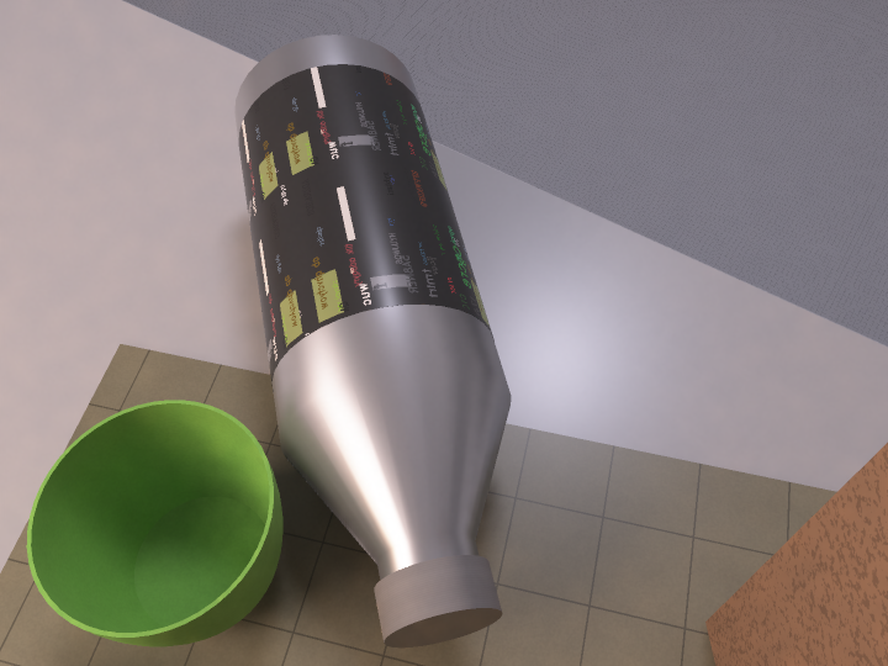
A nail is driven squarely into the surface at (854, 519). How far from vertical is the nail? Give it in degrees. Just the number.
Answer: 90
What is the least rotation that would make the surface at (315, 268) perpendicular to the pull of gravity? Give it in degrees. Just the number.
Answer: 22
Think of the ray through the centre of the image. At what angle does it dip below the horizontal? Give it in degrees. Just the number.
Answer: 58
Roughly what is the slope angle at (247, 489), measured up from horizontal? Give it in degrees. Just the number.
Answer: 72
